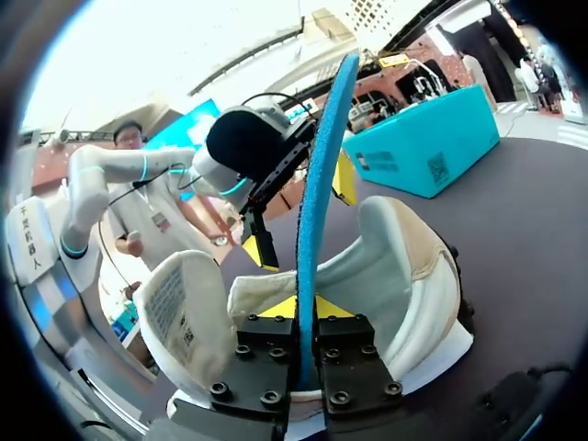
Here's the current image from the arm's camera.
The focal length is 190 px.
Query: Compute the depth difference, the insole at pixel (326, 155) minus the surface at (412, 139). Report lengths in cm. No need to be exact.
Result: around -18 centimetres
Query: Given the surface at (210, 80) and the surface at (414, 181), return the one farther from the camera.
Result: the surface at (210, 80)
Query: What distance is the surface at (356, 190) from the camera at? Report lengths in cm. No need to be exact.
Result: around 55 centimetres
